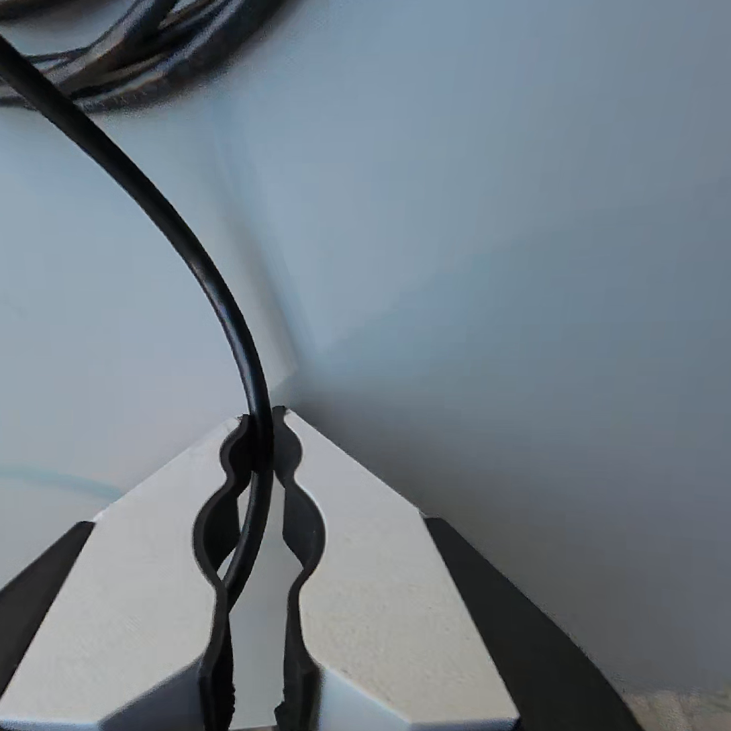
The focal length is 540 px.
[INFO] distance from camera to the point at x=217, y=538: 9.3 centimeters
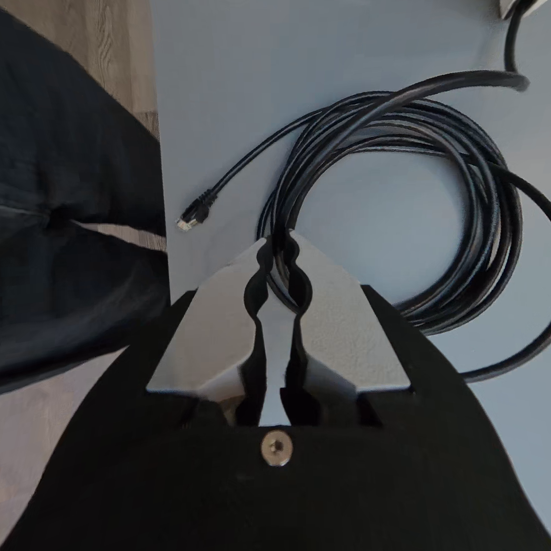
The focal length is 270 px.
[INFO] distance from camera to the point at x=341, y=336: 7.8 centimeters
